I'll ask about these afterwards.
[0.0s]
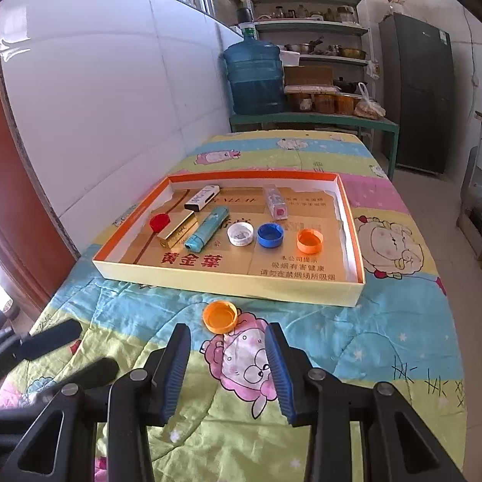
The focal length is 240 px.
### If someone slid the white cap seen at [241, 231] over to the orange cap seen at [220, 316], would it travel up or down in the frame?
down

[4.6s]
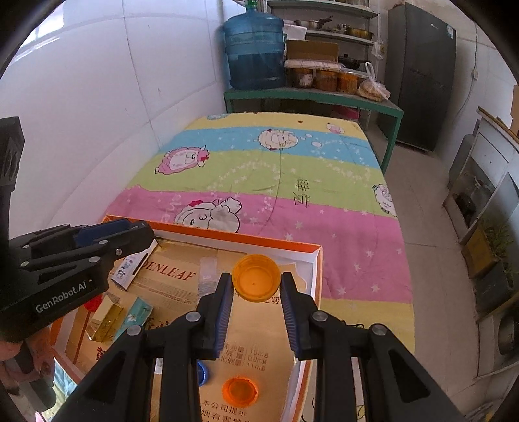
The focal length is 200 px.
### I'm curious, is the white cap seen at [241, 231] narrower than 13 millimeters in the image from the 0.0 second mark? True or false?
false

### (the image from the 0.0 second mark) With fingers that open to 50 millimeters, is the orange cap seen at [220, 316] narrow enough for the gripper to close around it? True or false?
true

